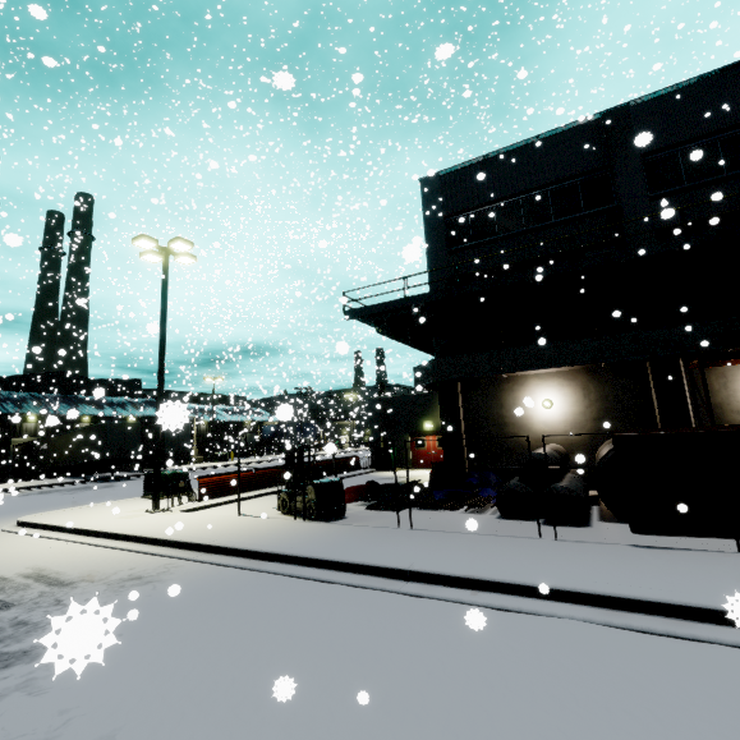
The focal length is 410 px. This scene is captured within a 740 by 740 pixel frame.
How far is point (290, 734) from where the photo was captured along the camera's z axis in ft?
12.0

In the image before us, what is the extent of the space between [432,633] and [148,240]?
15.5 meters

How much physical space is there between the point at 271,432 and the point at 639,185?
222 feet

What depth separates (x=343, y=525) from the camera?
10798 mm

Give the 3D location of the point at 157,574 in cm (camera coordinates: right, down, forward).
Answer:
(-430, 412, 823)

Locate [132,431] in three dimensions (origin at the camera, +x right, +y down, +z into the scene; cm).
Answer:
(-1900, 487, 3210)

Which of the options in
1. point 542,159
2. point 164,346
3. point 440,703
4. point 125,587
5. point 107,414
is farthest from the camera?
point 107,414

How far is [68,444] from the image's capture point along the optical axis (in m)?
32.8

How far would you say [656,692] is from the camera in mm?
4126

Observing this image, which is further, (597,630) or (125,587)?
(125,587)

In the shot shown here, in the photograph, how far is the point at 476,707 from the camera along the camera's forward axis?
396 cm

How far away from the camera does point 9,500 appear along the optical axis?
2188 cm

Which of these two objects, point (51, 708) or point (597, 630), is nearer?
point (51, 708)

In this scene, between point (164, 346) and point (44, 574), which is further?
point (164, 346)

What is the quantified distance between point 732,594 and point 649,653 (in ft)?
6.06

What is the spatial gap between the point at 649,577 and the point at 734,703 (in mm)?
2625

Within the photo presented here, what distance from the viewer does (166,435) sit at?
34961 millimetres

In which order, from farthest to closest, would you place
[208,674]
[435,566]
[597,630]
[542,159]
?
[542,159] → [435,566] → [597,630] → [208,674]

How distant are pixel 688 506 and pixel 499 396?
10232mm

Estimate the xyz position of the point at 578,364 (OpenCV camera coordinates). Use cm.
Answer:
(764, -21, 1534)

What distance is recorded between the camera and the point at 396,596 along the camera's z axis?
263 inches

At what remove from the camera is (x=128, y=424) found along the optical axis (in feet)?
105

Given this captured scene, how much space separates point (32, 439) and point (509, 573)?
48.1 m
